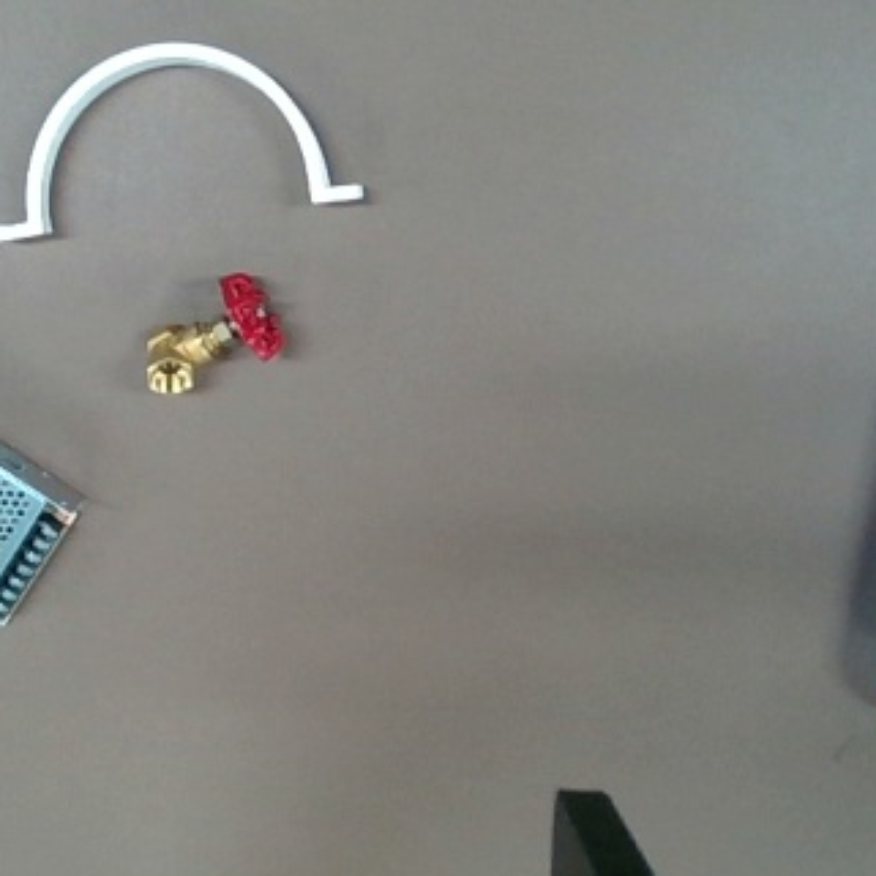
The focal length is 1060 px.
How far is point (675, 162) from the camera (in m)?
0.579
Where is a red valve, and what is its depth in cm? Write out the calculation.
Pixel: (246, 301)
Edge pixels: (232, 273), (270, 357)
Size in the image = √((270 - 232)² + (357 - 273)²) = 92 px
True size ≈ 5.0 cm
Distance from the camera = focal length × true size / size in the image = 1060 × 5.0 / 92 = 57.6 cm
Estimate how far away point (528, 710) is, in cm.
64.7
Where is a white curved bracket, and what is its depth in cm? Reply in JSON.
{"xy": [137, 61], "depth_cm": 55.7}
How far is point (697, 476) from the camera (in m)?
0.615
